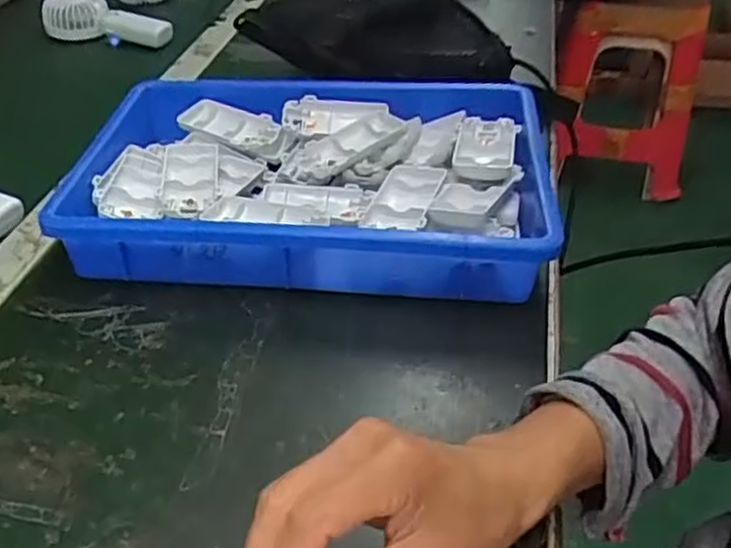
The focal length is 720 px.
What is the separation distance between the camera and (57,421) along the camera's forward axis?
436 mm

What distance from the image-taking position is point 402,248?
1.599 ft

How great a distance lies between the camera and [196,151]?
626 millimetres

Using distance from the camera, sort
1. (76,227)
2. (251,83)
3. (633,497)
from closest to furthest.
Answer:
(633,497)
(76,227)
(251,83)

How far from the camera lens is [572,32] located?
1.889 meters

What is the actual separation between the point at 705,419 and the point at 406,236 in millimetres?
202

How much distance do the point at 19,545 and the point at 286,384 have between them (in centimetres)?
18.1

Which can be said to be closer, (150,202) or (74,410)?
(74,410)

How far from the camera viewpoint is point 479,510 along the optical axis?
0.971 ft

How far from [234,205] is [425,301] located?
16.6 cm

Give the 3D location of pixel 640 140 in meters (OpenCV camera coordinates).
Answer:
(0.703, -0.343, 1.939)

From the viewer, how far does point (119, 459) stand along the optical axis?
412 mm

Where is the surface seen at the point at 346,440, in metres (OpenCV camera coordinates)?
(-0.008, 0.067, 0.289)

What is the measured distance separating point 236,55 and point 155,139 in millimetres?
261

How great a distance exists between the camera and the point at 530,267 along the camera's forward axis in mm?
495

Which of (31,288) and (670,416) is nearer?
(670,416)

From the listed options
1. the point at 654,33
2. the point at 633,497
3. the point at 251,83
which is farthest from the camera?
the point at 654,33

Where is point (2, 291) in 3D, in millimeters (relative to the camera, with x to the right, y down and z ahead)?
(-280, 14, 530)

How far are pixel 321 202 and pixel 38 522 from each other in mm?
327

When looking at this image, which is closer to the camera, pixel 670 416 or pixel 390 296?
pixel 670 416

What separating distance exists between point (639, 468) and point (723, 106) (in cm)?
230.6

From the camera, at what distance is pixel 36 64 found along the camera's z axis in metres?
0.988

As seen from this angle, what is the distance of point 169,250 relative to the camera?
518 millimetres
